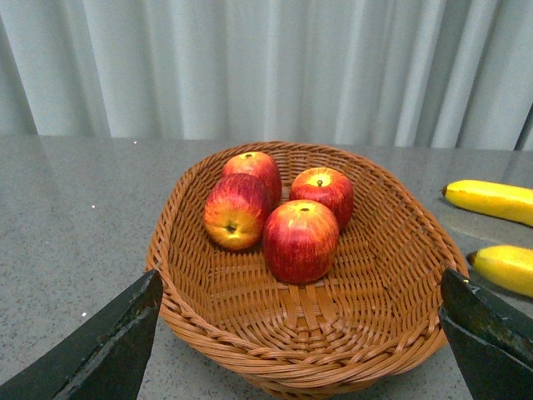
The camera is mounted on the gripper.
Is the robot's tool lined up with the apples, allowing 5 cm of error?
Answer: no
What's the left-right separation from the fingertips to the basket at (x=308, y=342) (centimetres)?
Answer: right: 2.2 cm
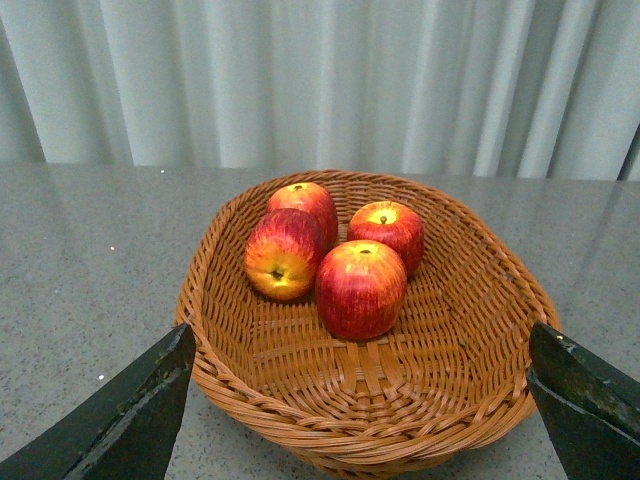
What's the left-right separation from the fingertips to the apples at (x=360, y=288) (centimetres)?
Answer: right: 1.9 cm
